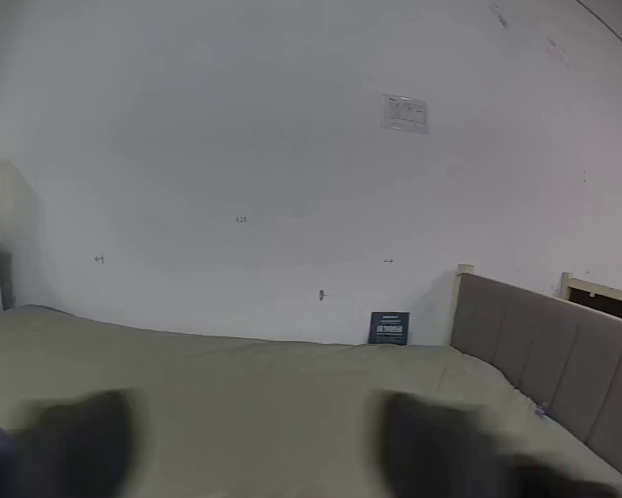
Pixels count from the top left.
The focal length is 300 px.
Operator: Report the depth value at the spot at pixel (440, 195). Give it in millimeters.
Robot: The camera sees the spot at pixel (440, 195) at a depth of 1241mm.
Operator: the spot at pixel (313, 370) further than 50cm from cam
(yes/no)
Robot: yes
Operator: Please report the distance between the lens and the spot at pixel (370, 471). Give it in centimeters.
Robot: The spot at pixel (370, 471) appears at a camera distance of 46.3cm.
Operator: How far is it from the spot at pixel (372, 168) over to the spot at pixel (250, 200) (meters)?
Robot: Going straight from the spot at pixel (372, 168) to the spot at pixel (250, 200) covers 0.512m.
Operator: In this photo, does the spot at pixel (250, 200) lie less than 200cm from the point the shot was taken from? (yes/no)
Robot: yes
